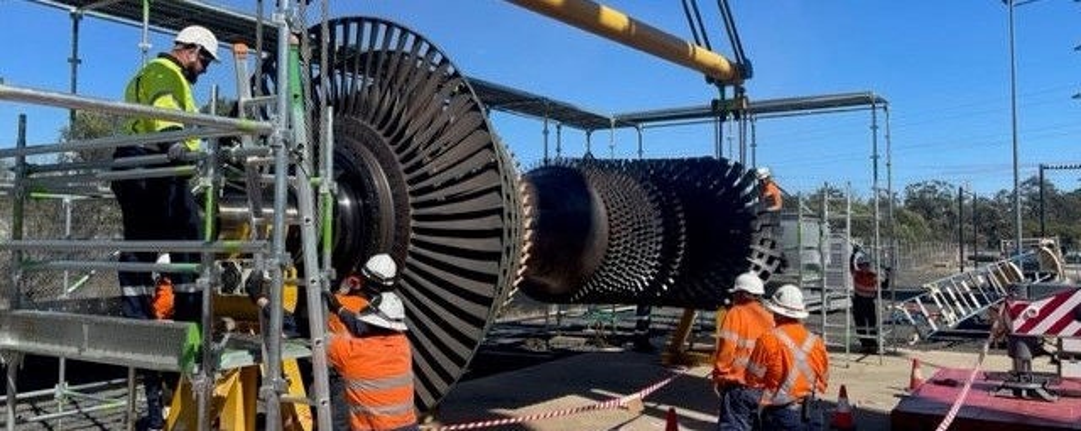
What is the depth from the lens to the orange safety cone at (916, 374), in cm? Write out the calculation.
Edge pixels: (917, 357), (915, 390)
Actual span across the line of sight ≈ 33.6 cm
Apparent span = √((917 - 915)² + (390 - 357)²) = 33 px
Focal length ≈ 980 px
Depth = focal length × actual span / apparent span = 980 × 33.6 / 33 = 997.8 cm
